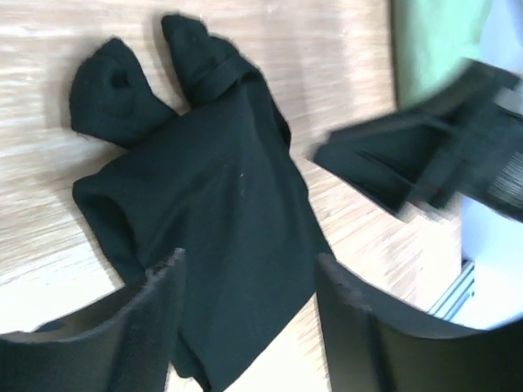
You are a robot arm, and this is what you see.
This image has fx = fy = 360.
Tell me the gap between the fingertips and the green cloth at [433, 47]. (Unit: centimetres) 40.5 centimetres
